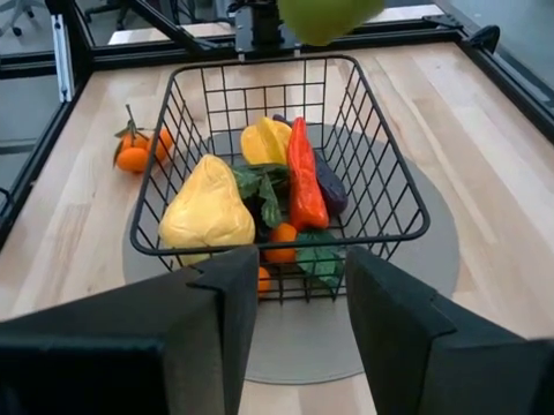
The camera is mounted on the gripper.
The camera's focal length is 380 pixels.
- Find the distance between the carrot at (305, 178) and the camera. Answer in inches.
- 15.4 inches
- please estimate depth for the spot at (20, 102)
Answer in inches.
- 88.3 inches
- the camera and the spot at (495, 127) less than 40 inches apart?
- yes
- Which is the closer of the two, the spot at (50, 156) or the spot at (224, 363)?
- the spot at (224, 363)
- From this vantage point, how far off is the spot at (119, 239)? Answer in inches.
- 16.8 inches
- Where along the depth axis is the spot at (226, 308), counting from the camera? Answer in inches.
- 2.6 inches
